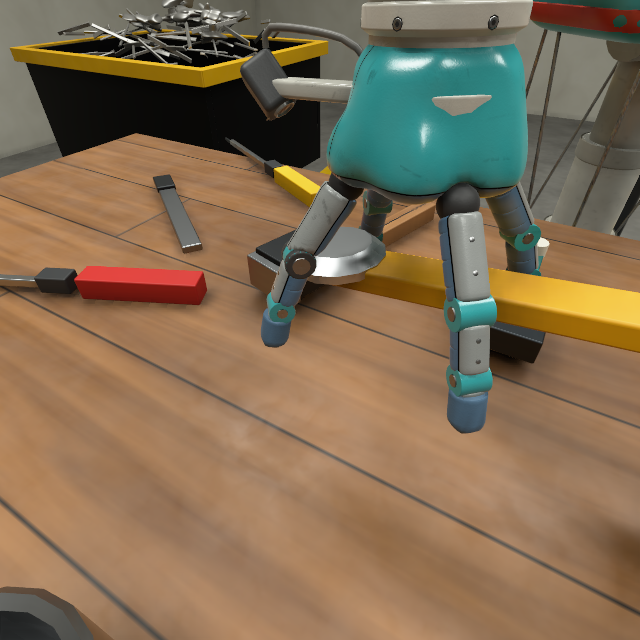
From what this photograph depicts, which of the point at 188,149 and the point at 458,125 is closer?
the point at 458,125

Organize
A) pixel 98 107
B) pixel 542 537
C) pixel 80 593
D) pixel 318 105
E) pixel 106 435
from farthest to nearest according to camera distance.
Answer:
pixel 318 105
pixel 98 107
pixel 106 435
pixel 542 537
pixel 80 593

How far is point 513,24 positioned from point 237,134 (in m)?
2.04

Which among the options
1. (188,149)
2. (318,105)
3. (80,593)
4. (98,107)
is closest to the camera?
(80,593)

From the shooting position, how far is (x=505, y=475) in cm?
29.0

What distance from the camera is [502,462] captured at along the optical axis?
0.30 meters

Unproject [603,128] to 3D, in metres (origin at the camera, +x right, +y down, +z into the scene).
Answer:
(0.520, -0.351, 0.763)

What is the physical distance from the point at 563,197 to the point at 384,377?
0.74 meters

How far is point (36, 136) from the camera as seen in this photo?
3513 mm

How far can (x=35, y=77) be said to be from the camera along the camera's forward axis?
2222 millimetres

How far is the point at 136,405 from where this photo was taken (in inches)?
13.29

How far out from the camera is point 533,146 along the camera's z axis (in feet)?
11.58

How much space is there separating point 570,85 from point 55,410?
5.11 m

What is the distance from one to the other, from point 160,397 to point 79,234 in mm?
337

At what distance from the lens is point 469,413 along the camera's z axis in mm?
169

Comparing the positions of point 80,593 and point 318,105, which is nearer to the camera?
point 80,593

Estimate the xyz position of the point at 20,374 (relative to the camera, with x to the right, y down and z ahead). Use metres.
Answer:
(-0.262, 0.048, 0.364)

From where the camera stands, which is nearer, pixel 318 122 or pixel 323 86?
pixel 323 86

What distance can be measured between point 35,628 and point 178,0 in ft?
9.34

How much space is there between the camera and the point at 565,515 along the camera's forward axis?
0.27 meters

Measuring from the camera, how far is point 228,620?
0.23 m

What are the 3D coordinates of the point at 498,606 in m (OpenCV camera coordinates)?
(0.099, 0.159, 0.230)

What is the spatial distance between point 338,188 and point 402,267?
0.07 metres
